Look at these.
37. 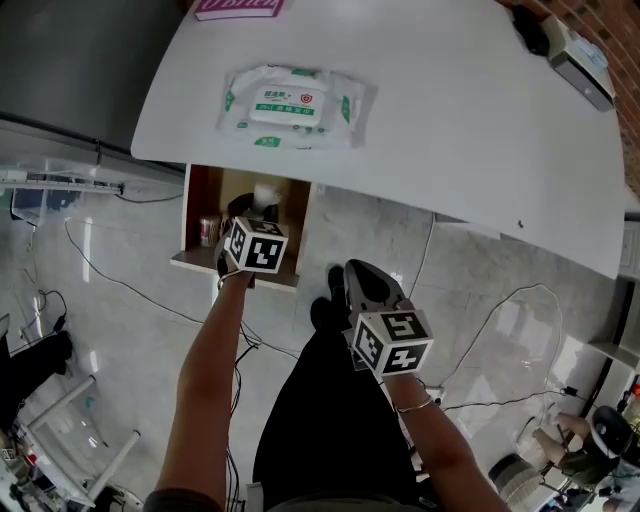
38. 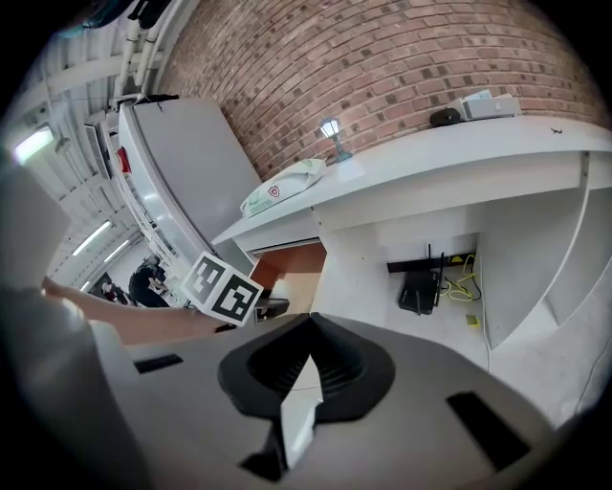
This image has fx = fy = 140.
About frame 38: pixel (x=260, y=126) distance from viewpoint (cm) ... 67.5
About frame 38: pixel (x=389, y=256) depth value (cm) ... 79.7
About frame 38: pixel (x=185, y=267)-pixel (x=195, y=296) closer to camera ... pixel (x=195, y=296)
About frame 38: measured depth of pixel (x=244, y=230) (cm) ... 26.6
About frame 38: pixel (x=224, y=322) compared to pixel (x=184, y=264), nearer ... pixel (x=224, y=322)
